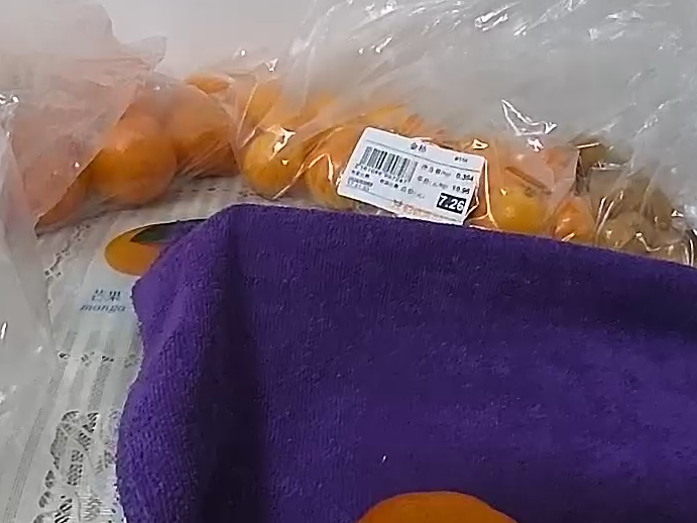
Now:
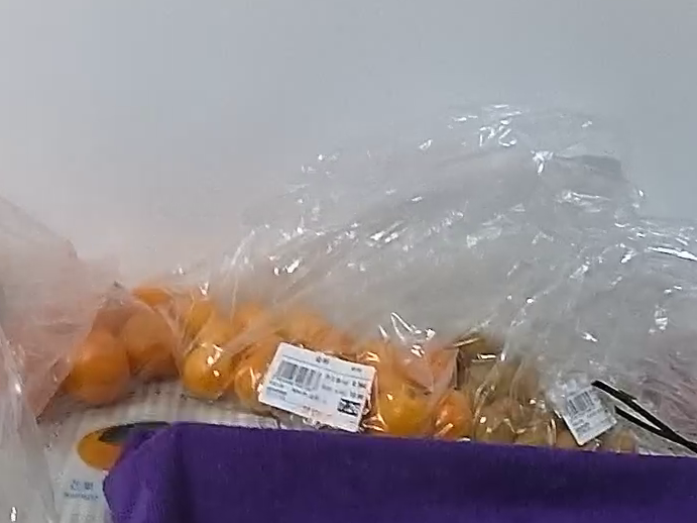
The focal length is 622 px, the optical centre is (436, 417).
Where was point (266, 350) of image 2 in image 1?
[348, 136]
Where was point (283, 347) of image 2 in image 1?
[369, 132]
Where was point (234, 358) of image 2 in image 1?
[307, 145]
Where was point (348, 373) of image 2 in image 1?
[451, 163]
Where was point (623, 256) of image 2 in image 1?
out of view
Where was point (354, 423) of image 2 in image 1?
[458, 220]
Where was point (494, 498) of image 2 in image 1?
[629, 323]
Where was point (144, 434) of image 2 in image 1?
[188, 227]
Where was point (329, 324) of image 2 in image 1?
[423, 113]
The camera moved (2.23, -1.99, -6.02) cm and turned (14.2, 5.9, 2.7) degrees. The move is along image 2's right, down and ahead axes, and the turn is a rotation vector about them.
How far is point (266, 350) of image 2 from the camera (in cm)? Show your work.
In image 1: (348, 136)
Lens distortion: too large to triangulate
Depth by eye ≈ 33.5 cm
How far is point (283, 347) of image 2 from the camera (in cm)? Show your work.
In image 1: (369, 132)
Lens distortion: too large to triangulate
Depth by eye ≈ 33.7 cm
